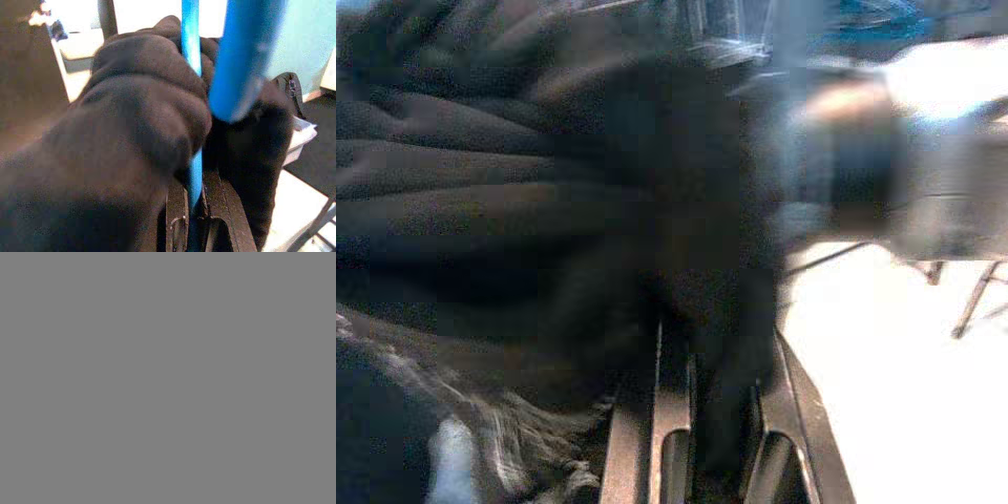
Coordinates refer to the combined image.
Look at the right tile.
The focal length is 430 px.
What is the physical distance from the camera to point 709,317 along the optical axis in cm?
7.3

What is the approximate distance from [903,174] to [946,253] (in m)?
0.028

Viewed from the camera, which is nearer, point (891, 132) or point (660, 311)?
point (660, 311)

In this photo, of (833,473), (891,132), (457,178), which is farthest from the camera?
(891,132)

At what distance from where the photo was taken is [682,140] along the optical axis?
0.071 m

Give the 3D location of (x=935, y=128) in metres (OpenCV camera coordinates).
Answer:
(0.066, -0.031, 0.107)

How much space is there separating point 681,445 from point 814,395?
0.93 inches

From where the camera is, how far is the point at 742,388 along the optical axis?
2.83 inches

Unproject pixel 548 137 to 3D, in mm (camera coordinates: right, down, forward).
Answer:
(-25, -22, 84)

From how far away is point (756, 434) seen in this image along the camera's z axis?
0.068 metres

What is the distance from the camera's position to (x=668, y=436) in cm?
6.3

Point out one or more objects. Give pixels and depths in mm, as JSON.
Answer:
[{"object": "black garment", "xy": [545, 209], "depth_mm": 83}]

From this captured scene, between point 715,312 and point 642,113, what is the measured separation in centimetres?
3.5

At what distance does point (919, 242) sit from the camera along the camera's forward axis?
11.9 cm

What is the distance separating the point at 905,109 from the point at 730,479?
3.83 inches

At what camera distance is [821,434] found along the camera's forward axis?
0.213 ft

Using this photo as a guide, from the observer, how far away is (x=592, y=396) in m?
0.088

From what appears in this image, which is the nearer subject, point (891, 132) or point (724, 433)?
point (724, 433)
